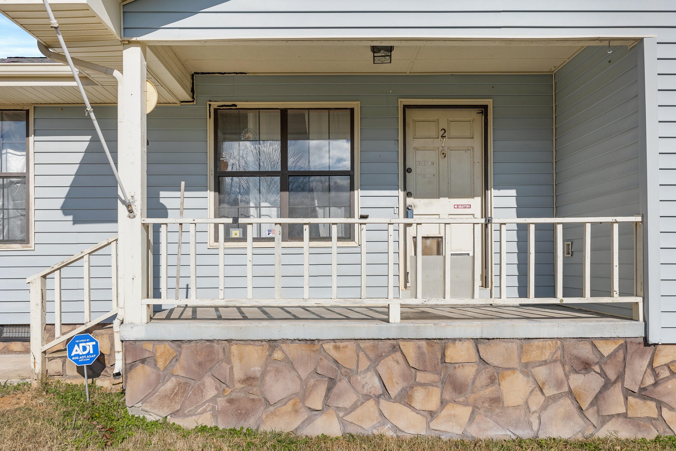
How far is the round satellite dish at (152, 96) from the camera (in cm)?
368.4
